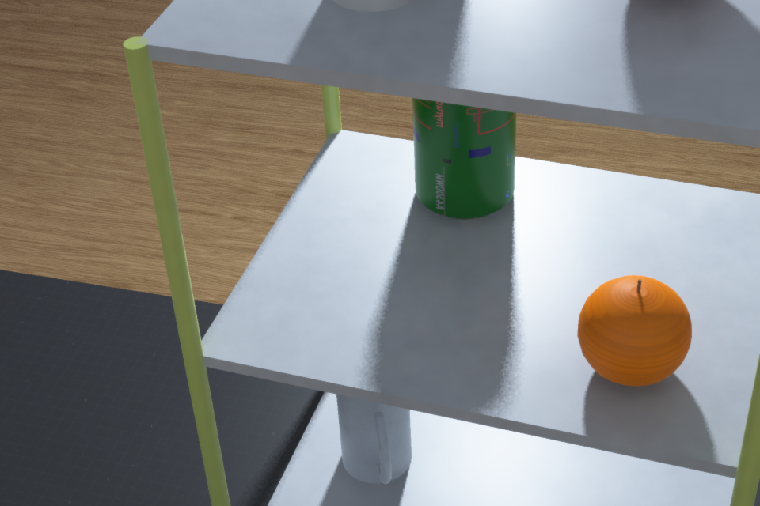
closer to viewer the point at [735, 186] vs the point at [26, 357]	point at [26, 357]
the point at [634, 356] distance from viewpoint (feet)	2.9
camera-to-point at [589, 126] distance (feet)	9.6
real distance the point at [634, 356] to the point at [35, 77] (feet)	8.4
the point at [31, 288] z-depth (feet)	4.9
